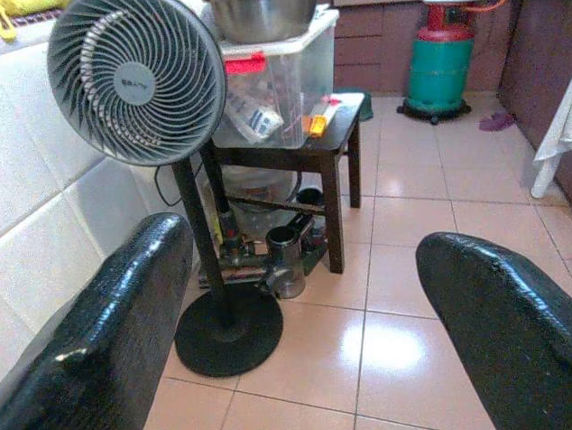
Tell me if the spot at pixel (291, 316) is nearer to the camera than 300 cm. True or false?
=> True.
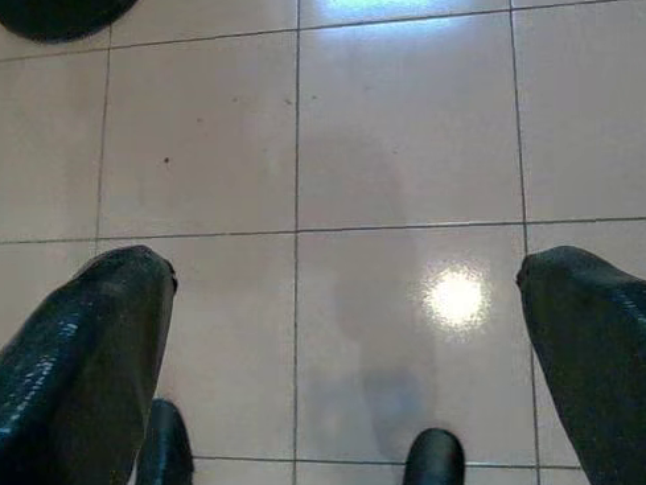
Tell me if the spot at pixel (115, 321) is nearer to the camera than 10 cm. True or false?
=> True.
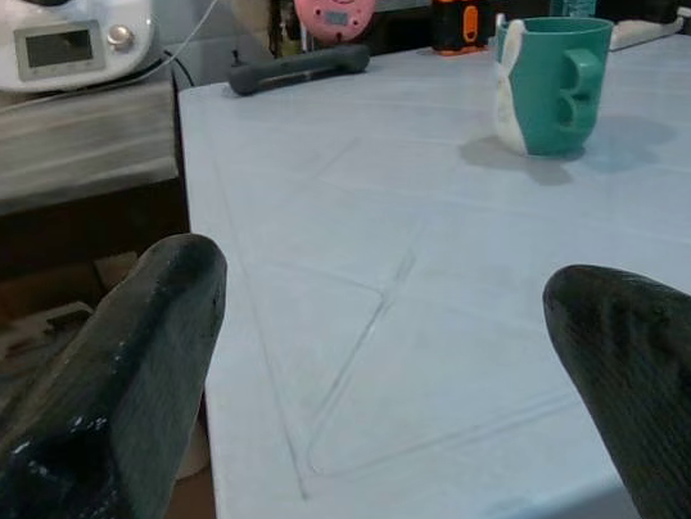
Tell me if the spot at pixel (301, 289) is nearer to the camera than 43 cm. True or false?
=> True.
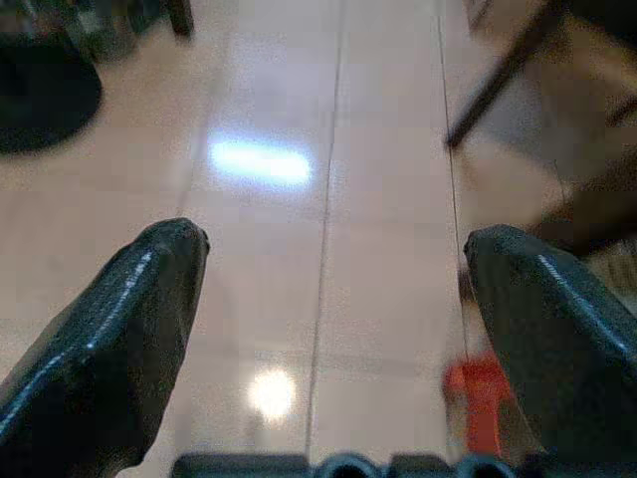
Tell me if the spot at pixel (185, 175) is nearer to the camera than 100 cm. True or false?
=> True.
